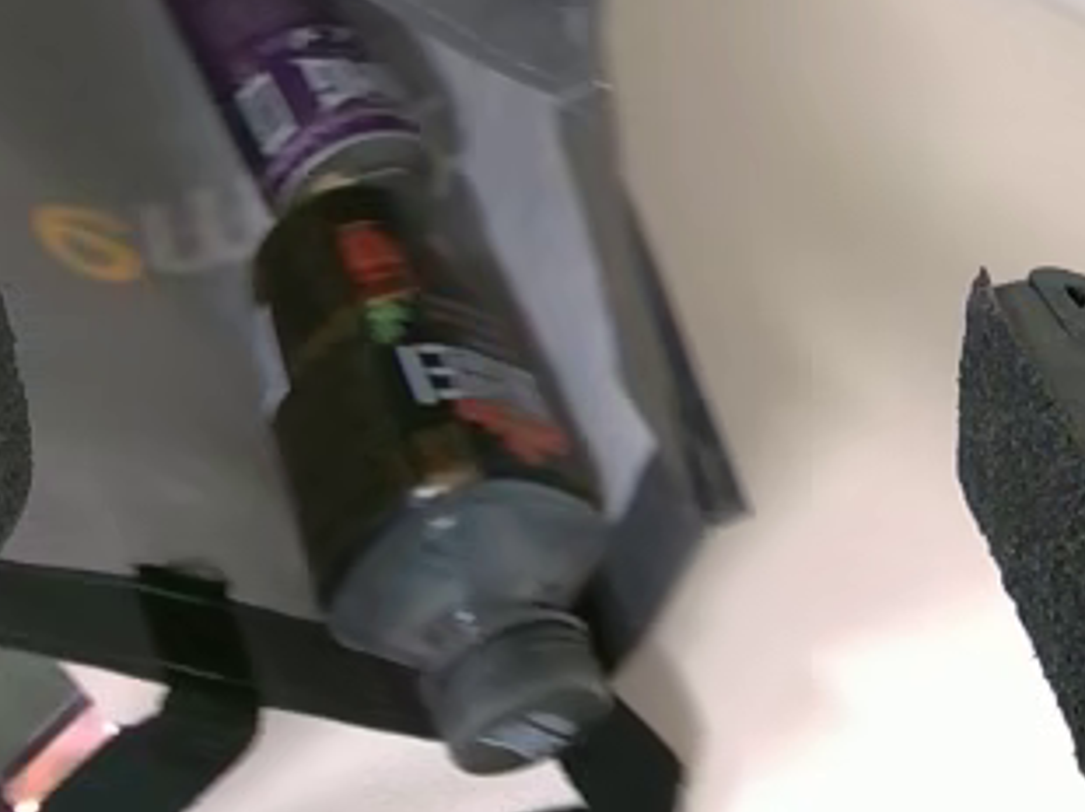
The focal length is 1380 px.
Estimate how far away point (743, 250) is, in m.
0.441
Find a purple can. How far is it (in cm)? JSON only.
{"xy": [313, 110], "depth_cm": 42.3}
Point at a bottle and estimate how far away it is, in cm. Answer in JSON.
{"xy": [442, 491], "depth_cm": 32.0}
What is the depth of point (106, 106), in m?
0.498
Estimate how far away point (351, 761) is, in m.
0.375
